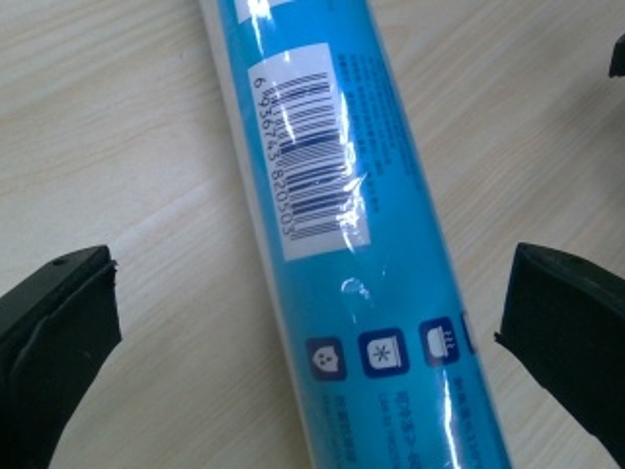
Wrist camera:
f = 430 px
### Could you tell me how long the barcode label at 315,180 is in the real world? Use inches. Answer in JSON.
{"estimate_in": 2.4}

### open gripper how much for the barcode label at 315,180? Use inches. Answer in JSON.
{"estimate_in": 1.0}

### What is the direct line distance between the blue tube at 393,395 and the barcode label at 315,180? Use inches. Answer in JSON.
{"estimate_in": 2.4}

